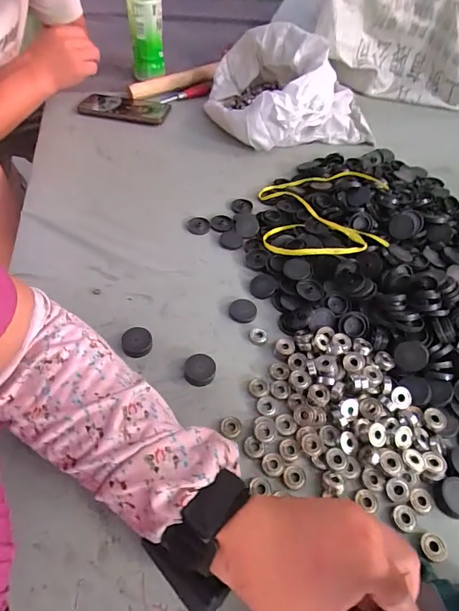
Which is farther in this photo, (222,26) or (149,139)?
(222,26)

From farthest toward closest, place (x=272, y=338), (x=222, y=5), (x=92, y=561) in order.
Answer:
(x=222, y=5) → (x=272, y=338) → (x=92, y=561)

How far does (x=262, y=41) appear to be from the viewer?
0.717m

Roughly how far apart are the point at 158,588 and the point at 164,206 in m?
0.460

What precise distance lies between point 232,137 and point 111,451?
0.599 meters

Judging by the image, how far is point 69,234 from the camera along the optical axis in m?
0.529

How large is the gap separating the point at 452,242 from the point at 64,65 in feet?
2.252

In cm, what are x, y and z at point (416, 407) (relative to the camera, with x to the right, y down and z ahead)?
(19.2, 10.4, 39.9)

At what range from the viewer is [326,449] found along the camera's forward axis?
374 mm

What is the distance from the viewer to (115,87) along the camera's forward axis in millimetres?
788

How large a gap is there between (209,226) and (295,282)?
161mm

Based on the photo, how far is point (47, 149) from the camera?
64.9 centimetres

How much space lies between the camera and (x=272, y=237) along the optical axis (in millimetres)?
541

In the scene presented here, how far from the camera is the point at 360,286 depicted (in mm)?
461

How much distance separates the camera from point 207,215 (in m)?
0.579

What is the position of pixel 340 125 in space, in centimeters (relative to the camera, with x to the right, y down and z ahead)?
(21.1, -34.3, 74.1)

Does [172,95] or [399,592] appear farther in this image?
[172,95]

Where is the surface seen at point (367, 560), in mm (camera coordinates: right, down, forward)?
(78, 144, 220)

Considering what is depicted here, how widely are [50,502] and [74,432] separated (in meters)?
0.110

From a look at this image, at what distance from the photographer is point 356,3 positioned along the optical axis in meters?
0.810

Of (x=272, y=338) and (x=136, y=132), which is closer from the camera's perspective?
(x=272, y=338)

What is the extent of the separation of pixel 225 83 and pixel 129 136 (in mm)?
224

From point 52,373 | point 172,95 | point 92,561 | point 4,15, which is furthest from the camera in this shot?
point 172,95
